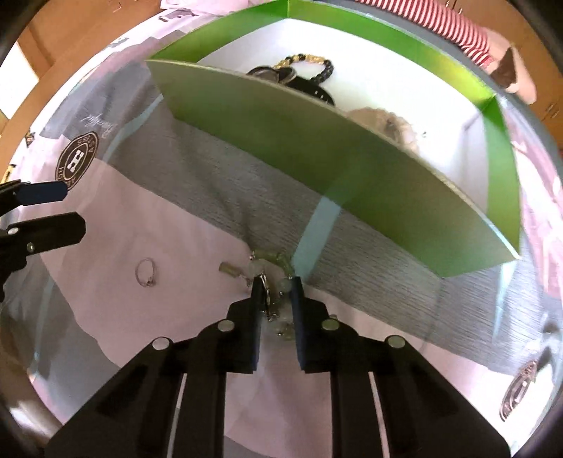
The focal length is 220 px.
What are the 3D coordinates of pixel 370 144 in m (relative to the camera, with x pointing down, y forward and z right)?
(-0.036, 0.081, 0.039)

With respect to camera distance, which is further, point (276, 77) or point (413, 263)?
point (276, 77)

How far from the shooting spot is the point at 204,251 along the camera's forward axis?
133 mm

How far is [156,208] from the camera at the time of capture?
0.465 ft

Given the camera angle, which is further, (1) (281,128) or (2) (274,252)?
(2) (274,252)

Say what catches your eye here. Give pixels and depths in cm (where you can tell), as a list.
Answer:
- silver chain (271, 257)
- ring (146, 277)
- green box (316, 169): 12.2 cm

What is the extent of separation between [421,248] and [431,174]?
0.07 metres

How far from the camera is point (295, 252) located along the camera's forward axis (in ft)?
0.43

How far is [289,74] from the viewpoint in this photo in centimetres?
14.0

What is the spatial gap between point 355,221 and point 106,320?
0.20 metres

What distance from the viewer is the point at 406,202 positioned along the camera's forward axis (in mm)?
95

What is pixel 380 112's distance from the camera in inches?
5.25

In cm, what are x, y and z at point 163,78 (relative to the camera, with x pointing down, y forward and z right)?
(-11.3, 11.7, -8.7)

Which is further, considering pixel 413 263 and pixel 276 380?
pixel 413 263

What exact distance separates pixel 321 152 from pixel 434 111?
196 mm

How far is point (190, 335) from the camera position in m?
0.12

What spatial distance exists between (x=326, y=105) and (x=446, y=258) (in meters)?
0.11

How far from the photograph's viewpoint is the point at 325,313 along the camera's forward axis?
88mm
